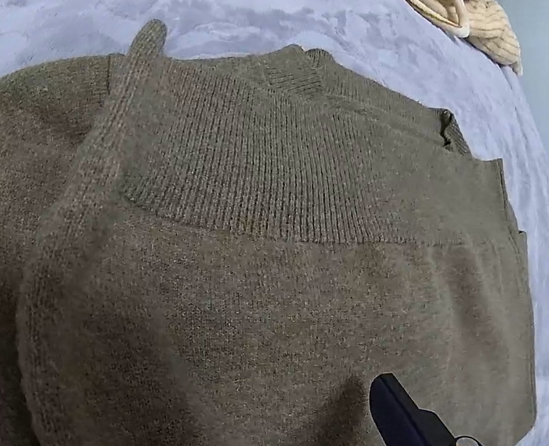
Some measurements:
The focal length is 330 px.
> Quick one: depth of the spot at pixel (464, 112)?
27.7 cm
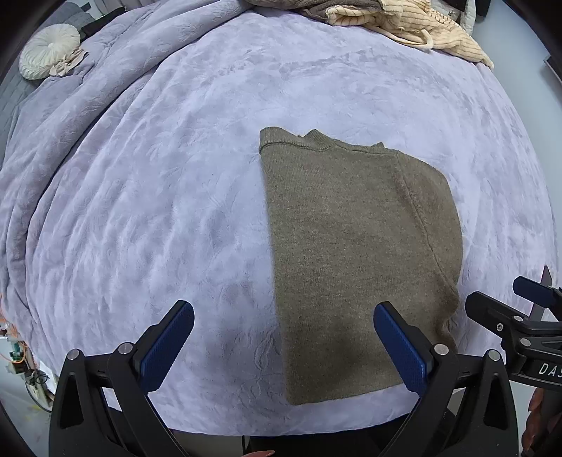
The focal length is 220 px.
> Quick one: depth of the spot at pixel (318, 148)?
23.3 cm
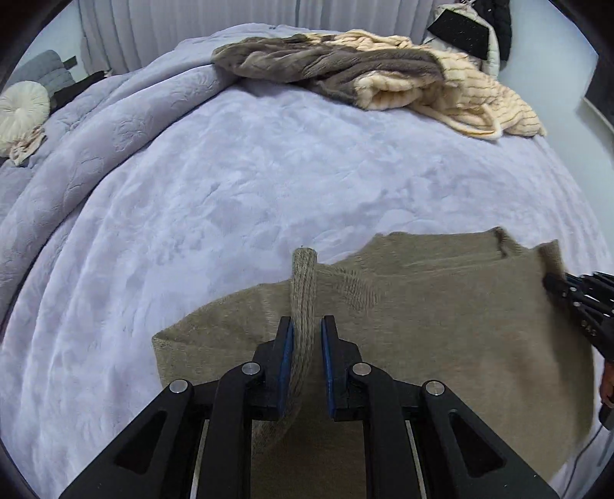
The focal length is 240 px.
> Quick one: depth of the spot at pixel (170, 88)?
24.3 cm
